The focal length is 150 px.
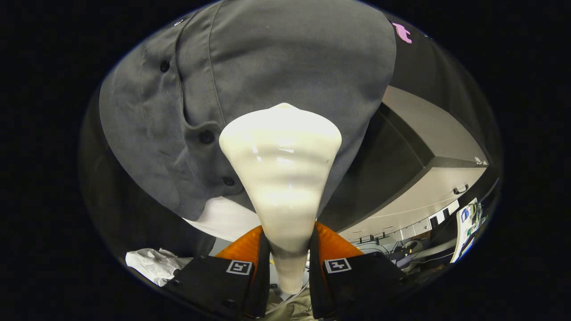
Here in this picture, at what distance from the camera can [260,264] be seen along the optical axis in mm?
71

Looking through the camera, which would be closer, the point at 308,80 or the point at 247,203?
the point at 308,80

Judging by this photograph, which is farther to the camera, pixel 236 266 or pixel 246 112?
pixel 246 112

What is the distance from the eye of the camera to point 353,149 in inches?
6.15

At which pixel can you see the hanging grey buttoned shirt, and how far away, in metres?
(267, 58), 0.080 metres

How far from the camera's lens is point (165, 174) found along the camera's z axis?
0.163m

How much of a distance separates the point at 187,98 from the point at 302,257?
19.6 centimetres

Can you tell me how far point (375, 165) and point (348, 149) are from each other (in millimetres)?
43

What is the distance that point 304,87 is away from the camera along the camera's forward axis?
3.98 inches

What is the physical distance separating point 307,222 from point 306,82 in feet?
0.432

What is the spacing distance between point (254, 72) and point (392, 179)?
6.82 inches

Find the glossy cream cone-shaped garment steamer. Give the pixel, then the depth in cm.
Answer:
[281,178], 11.4 cm

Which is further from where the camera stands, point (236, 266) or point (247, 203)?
point (247, 203)

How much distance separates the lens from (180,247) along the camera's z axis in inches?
23.55

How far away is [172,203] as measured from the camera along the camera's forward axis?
0.208 metres

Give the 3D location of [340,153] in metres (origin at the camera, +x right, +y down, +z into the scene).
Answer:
(0.058, -0.017, 0.157)

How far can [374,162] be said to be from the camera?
15.6cm

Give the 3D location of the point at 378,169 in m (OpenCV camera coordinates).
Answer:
(0.105, 0.004, 0.149)

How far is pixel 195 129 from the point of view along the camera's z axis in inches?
4.53
